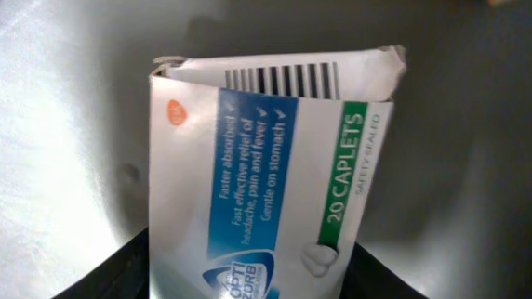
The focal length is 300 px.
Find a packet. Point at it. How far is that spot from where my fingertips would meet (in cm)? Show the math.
Where the fingertips would meet: pixel (240, 243), depth ≈ 9.5 cm
Packet: pixel (269, 122), depth ≈ 5.9 cm
Forward = object depth − fingertip depth = 5.9 − 9.5 = -3.6 cm
Right of the fingertips ≈ 0.6 cm
Down from the fingertips ≈ -3.7 cm
Distance = √(forward² + right² + down²) = √((-3.6)² + 0.6² + (-3.7)²) = 5.2 cm
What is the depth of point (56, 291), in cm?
10.2
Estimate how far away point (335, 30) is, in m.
0.076
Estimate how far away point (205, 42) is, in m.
0.077
